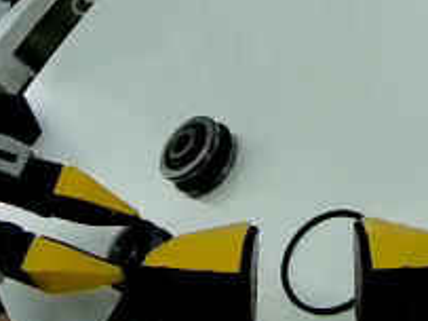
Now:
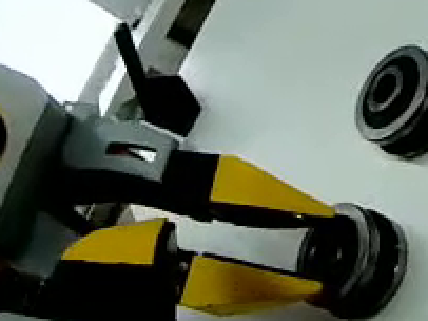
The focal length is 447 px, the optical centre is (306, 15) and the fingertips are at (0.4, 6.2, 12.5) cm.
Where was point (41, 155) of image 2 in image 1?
out of view
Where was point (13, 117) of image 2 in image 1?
out of view
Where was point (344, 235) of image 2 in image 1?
[138, 235]
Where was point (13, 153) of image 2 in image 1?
out of view
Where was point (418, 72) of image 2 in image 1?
[206, 136]
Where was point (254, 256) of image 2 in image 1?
[78, 243]
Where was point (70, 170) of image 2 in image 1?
out of view
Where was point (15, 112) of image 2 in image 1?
out of view
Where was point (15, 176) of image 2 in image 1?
out of view
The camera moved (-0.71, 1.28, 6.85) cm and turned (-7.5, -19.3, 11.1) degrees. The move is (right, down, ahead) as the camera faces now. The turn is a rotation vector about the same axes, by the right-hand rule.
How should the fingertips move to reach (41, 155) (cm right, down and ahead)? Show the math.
Same point in image 1: out of view, so can't triangulate
Estimated depth ≈ 15.3 cm
Right of the camera ≈ -10.8 cm
Down from the camera ≈ 5.7 cm
From the fingertips = (right, down, depth) − fingertips = (-10.8, 5.7, 15.3) − (0.4, 6.2, 12.5) = (-11.2, -0.5, 2.8) cm
Would closing now pinch that exact spot? no
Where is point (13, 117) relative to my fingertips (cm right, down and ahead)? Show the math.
Same point in image 1: out of view, so can't triangulate
Estimated depth ≈ 14.2 cm
Right of the camera ≈ -11.3 cm
Down from the camera ≈ 3.9 cm
From the fingertips = (right, down, depth) − fingertips = (-11.3, 3.9, 14.2) − (0.4, 6.2, 12.5) = (-11.7, -2.3, 1.7) cm
Would closing now pinch that exact spot? no
